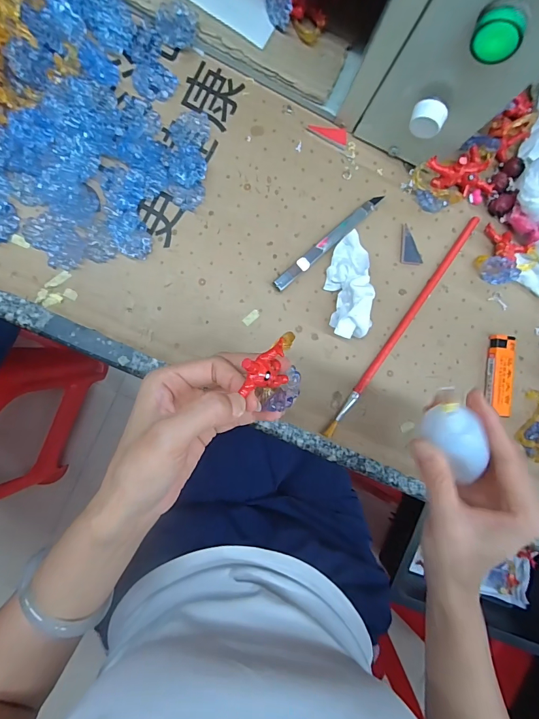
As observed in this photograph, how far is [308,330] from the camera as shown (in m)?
0.352

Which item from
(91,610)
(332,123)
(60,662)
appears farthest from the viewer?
(332,123)

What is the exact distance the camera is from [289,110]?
1.160ft

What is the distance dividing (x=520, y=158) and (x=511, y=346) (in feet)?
0.616

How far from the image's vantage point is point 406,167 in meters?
0.371

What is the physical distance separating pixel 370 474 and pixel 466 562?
13.2 centimetres

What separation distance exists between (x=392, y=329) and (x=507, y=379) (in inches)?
4.85

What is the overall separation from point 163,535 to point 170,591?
2.35 inches

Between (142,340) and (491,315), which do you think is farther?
(491,315)

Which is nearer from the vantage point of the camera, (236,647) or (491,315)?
(236,647)

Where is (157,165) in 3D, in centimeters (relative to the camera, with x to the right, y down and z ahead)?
(-9.8, -16.9, 32.0)

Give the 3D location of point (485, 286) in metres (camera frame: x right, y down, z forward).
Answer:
(0.220, -0.074, 0.381)

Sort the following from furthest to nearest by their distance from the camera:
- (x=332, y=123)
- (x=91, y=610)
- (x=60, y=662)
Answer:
1. (x=332, y=123)
2. (x=60, y=662)
3. (x=91, y=610)

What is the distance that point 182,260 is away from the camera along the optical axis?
336 mm

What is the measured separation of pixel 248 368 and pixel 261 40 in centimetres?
31.0

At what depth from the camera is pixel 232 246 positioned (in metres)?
0.343

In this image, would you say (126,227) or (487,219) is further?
(487,219)

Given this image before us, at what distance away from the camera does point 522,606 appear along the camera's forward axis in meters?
0.640

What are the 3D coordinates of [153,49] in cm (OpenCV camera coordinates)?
(-10.6, -28.1, 33.4)

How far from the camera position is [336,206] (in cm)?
35.8

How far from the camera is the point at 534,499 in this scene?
8.82 inches

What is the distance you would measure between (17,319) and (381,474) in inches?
14.69

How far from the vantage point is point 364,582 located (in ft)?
1.379
